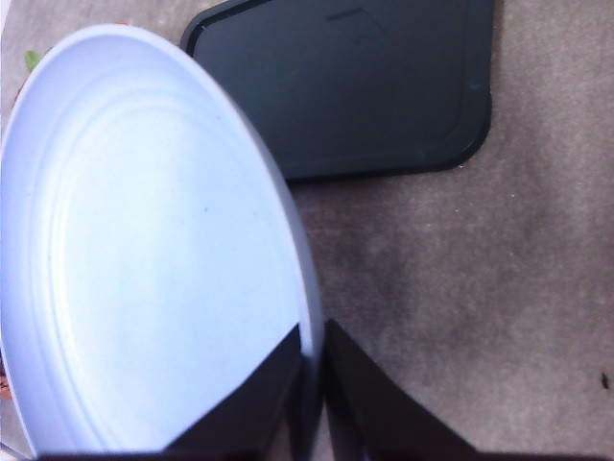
Prompt: how far apart the spot at (448, 315) and the spot at (147, 350)
(in cm)
Response: about 13.6 cm

Prompt: Please report the distance between the lens and the spot at (423, 212). (in cm)
Response: about 22.3 cm

Prompt: What's the depth to the spot at (147, 350) in cm?
Response: about 18.6 cm

Prompt: Which is nearest the camera out of the spot at (139, 303) and the spot at (225, 288)?
Response: the spot at (225, 288)

Prompt: i need the depth for the spot at (384, 303)
(in cm)
Response: about 22.4 cm

